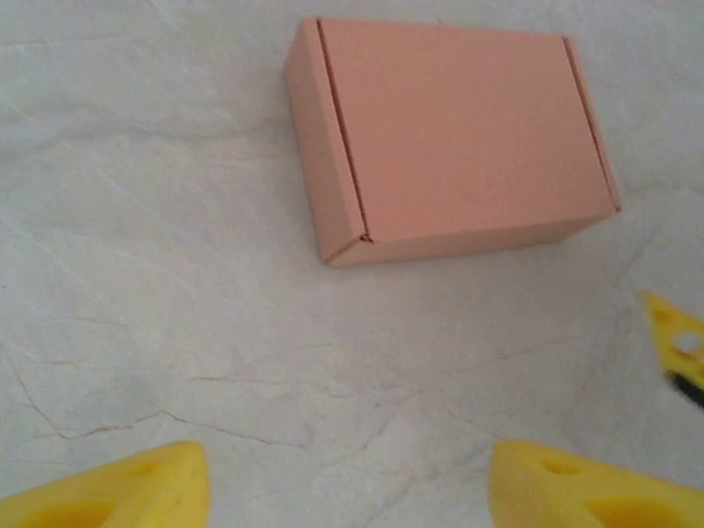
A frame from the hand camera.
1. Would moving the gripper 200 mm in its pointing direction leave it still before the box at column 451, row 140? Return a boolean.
False
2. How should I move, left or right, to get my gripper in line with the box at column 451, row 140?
Right.
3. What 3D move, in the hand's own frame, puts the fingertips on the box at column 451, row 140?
47 mm right, 22 mm up, 167 mm forward.
